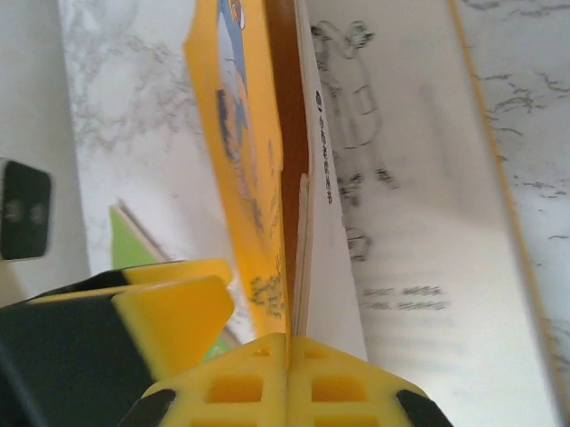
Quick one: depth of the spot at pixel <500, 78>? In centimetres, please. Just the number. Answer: 11.3
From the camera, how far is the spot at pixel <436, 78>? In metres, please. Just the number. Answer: 0.127
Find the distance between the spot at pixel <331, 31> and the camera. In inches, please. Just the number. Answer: 6.1
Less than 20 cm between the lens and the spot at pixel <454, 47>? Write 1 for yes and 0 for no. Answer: 1
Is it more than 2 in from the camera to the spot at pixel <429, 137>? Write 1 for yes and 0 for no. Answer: 1
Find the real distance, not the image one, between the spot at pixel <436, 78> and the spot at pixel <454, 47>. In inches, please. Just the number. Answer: 0.4
